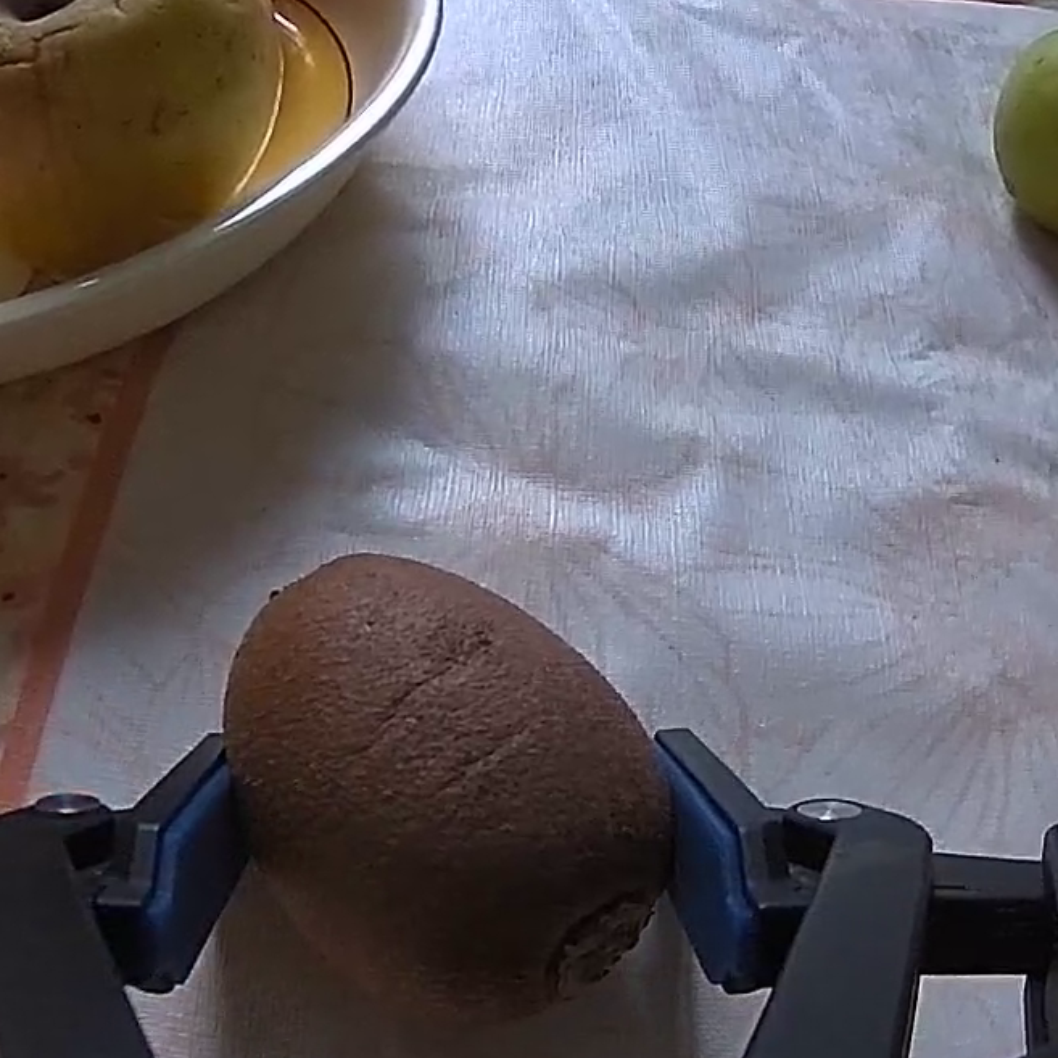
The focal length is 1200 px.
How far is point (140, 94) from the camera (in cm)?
18.0
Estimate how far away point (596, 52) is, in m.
0.28
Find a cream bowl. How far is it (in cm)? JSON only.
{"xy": [363, 128], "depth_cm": 20.3}
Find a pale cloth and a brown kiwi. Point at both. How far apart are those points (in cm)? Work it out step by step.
Pale cloth: at (717, 367), depth ≈ 21.7 cm
Brown kiwi: at (450, 776), depth ≈ 11.9 cm
Difference across the image ≈ 7.1 cm
Depth difference = 21.7 − 11.9 = 9.8 cm
Straight-line distance = √(difference across the image² + depth difference²) = √(7.1² + 9.8²) = 12.1 cm
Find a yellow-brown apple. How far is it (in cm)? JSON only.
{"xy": [90, 78], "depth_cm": 17.7}
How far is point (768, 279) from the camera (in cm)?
23.1
